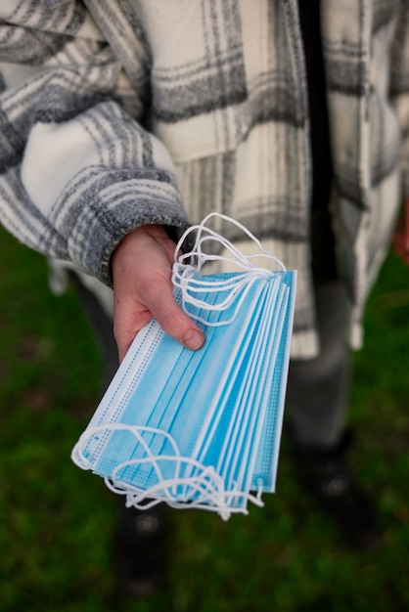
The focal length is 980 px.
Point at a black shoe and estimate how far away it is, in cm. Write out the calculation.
Location: (338, 492)
Opposite edges: (309, 447), (373, 545)
Size in pixels = sqrt((373 - 309)**2 + (545 - 447)**2) = 117 px
True size ~ 20.0 cm
Depth = focal length * true size / size in pixels = 980 * 20.0 / 117 = 167.5 cm
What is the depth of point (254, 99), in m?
1.070
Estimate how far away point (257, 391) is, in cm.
84.0
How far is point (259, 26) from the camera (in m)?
1.041
